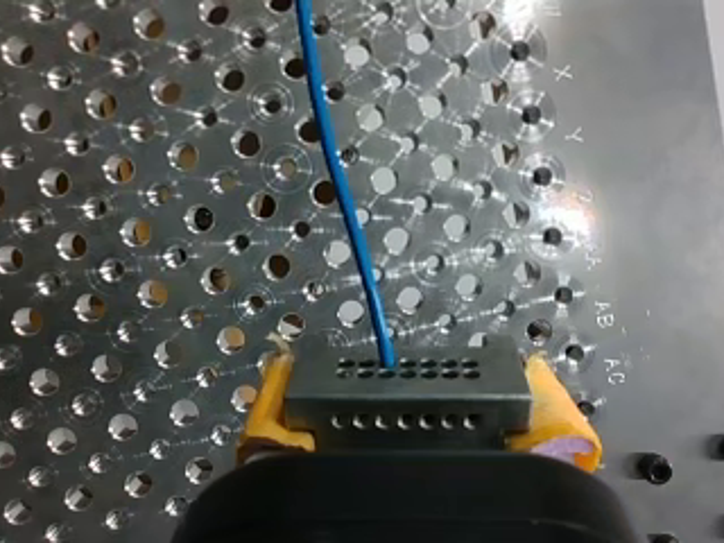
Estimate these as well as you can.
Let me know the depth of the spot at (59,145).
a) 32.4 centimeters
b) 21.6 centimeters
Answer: b
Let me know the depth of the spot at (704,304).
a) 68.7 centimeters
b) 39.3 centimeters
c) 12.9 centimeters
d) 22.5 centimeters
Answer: d
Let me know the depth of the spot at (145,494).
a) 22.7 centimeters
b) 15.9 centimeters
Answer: a
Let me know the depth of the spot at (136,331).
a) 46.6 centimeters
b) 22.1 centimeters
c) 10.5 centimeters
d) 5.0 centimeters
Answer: b
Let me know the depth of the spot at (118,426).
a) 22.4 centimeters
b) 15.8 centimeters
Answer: a
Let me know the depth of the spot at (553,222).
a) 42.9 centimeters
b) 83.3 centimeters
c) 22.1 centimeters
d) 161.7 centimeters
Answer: c
